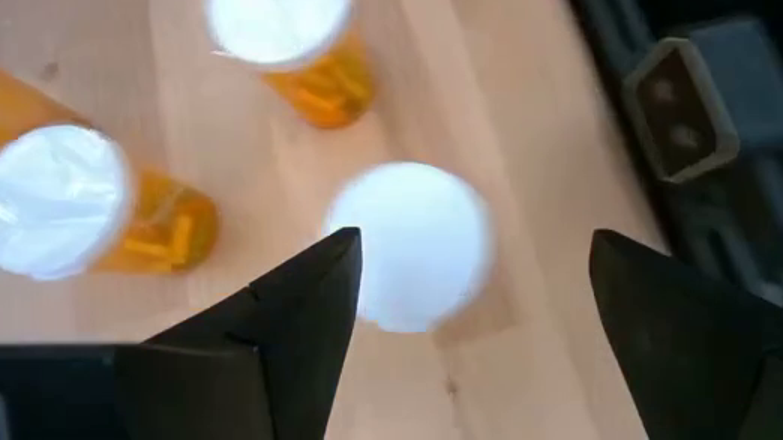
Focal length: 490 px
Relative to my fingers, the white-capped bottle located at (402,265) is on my left.
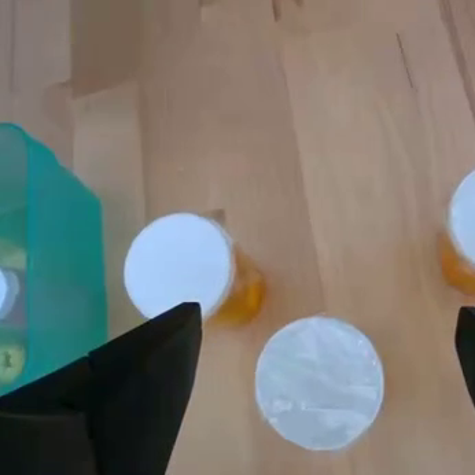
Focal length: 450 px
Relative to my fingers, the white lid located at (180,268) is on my left.
